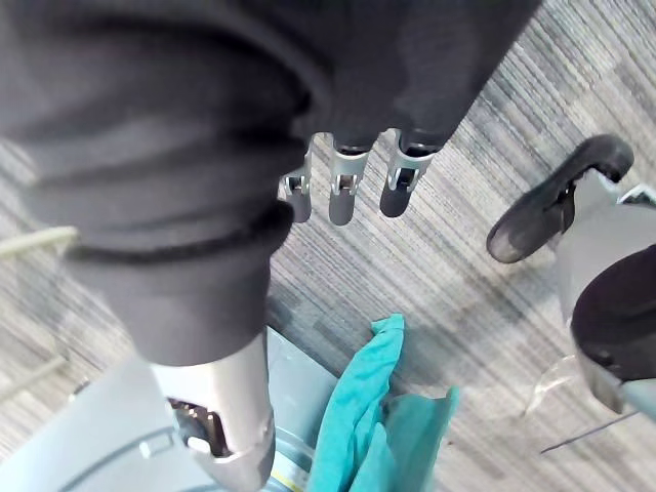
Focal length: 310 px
**Question:** checking depth order, the teal cloth near column 374, row 432 or point column 401, row 366 nearer the camera?
(A) point column 401, row 366
(B) the teal cloth near column 374, row 432
**Answer:** (B)

**Question:** Which is closer to the camera if you compare point column 569, row 68 and point column 242, row 344?
(A) point column 569, row 68
(B) point column 242, row 344
**Answer:** (B)

**Question:** Compute the depth of point column 439, row 384 in camera coordinates.
(A) 1999 millimetres
(B) 579 millimetres
(C) 1076 millimetres
**Answer:** (B)

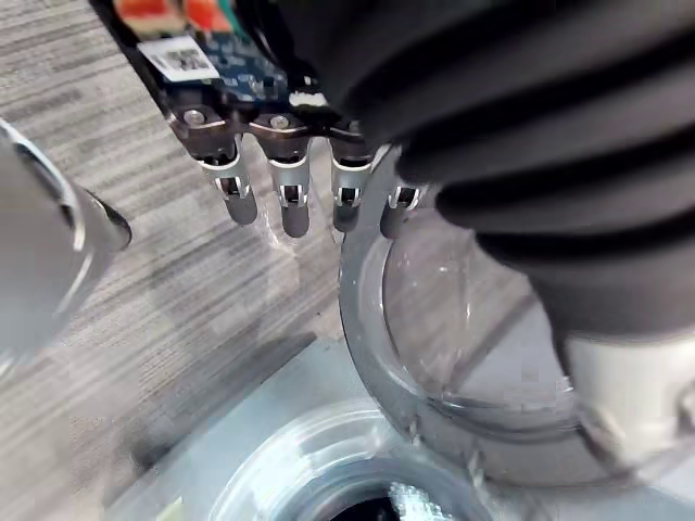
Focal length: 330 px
**Question:** checking depth order, point column 637, row 259 or point column 543, row 490 nearer the camera?
(A) point column 637, row 259
(B) point column 543, row 490
**Answer:** (A)

**Question:** Which is closer to the camera if you compare point column 326, row 16 and point column 341, row 225?
(A) point column 326, row 16
(B) point column 341, row 225
**Answer:** (A)

**Question:** Compute the depth of point column 198, row 248 in camera coordinates.
(A) 313 millimetres
(B) 573 millimetres
(C) 1049 millimetres
(D) 171 millimetres
**Answer:** (B)

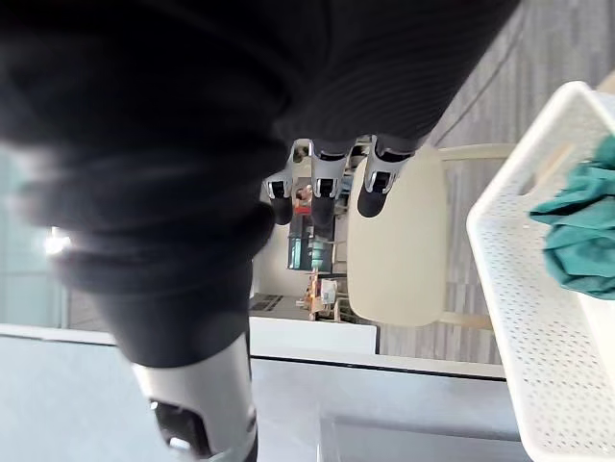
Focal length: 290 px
**Question:** checking depth order, point column 304, row 71 or the clothes near column 582, row 237 nearer the camera?
(A) point column 304, row 71
(B) the clothes near column 582, row 237
**Answer:** (A)

**Question:** Which is closer to the camera if you compare the basket near column 539, row 317 and point column 321, row 171?
(A) the basket near column 539, row 317
(B) point column 321, row 171
**Answer:** (B)

**Question:** Compute the depth of point column 565, row 130 in camera coordinates.
(A) 353 millimetres
(B) 764 millimetres
**Answer:** (A)

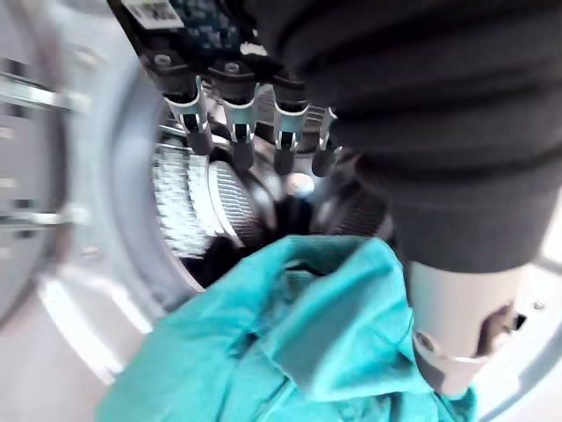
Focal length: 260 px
**Question:** checking depth order, point column 510, row 194 or point column 199, row 149 nearer the camera?
(A) point column 510, row 194
(B) point column 199, row 149
**Answer:** (A)

**Question:** Which is closer to the camera if you compare point column 414, row 291 and point column 326, row 57?
(A) point column 414, row 291
(B) point column 326, row 57
**Answer:** (B)

**Question:** Compute the depth of point column 421, row 353 in camera coordinates.
(A) 87 millimetres
(B) 50 millimetres
**Answer:** (A)

